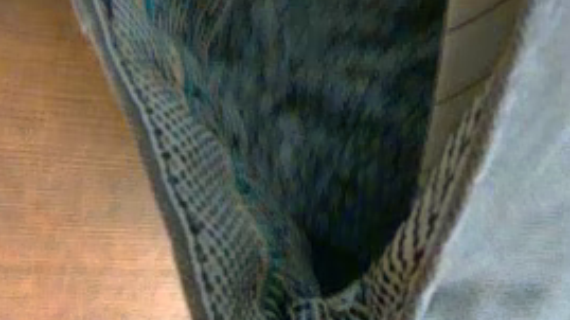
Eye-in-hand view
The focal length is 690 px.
Tell me the distance from the viewpoint to pixel (87, 236). -> Somewhere near 6.8 inches.
What's the distance to pixel (39, 45) from the camera position? -> It's 6.0 inches away.
If I'm looking through this camera, how far away is pixel (276, 66)? -> I'd say 6.4 inches.
If I'm looking through this camera, how far away is pixel (136, 274)? -> 7.1 inches, roughly.
